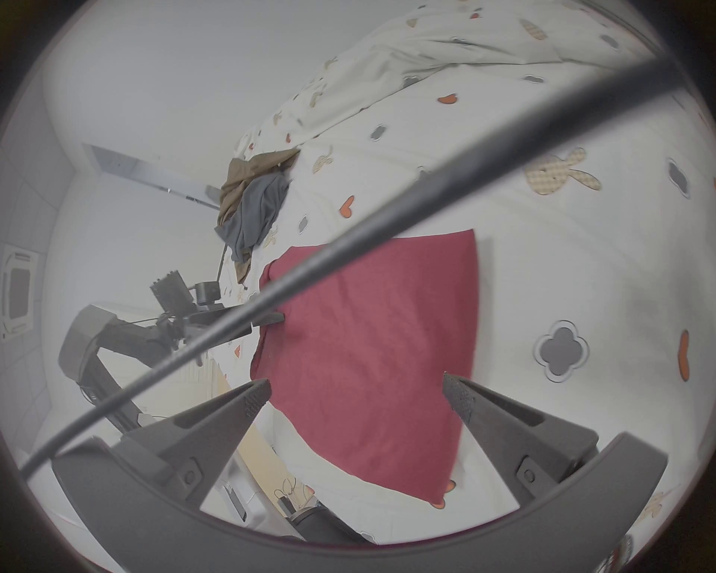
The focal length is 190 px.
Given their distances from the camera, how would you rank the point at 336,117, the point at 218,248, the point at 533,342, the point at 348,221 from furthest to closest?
the point at 218,248
the point at 336,117
the point at 348,221
the point at 533,342

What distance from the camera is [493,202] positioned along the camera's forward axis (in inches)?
6.47

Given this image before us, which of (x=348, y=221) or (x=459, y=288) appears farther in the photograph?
(x=348, y=221)

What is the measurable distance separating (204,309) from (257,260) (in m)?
0.34

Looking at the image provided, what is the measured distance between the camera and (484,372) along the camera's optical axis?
14.7 cm

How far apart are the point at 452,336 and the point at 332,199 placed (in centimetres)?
32.2

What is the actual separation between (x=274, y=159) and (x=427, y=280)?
2.120ft

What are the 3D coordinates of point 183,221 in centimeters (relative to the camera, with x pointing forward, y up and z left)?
(232.5, 106.0, 274.9)

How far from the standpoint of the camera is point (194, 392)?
194.4 cm

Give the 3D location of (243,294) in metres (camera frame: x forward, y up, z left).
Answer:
(0.600, -0.022, 0.386)

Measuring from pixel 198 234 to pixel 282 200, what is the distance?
310.8cm

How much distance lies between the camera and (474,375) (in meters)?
0.15

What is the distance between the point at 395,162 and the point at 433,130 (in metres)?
0.08

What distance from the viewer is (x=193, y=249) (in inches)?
96.80

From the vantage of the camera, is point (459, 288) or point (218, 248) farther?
point (218, 248)

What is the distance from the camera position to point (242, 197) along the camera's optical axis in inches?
19.52

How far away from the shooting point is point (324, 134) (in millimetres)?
472

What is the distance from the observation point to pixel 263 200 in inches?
19.50

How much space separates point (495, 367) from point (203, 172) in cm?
229.1

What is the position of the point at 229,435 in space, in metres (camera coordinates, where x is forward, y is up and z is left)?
(0.055, -0.057, 0.049)

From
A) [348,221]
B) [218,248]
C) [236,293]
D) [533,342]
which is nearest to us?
[533,342]

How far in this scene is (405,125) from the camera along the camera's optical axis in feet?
0.87

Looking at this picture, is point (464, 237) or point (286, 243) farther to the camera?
point (286, 243)
